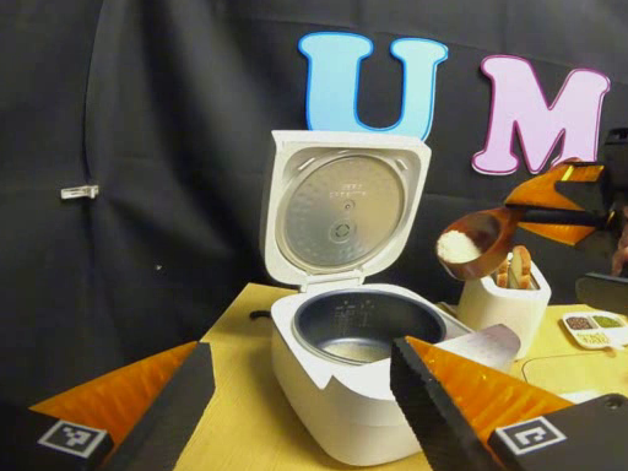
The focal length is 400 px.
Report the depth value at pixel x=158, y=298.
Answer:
Around 38.8 inches.
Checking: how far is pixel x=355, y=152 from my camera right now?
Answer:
Around 19.7 inches.
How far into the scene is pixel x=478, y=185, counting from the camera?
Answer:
Around 33.3 inches.
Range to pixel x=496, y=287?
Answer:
Around 24.0 inches.
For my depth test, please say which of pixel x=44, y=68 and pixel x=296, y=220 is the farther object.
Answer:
Pixel x=44, y=68.
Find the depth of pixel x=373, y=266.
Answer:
Around 24.9 inches.
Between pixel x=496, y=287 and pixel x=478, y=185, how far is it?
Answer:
Around 13.3 inches.
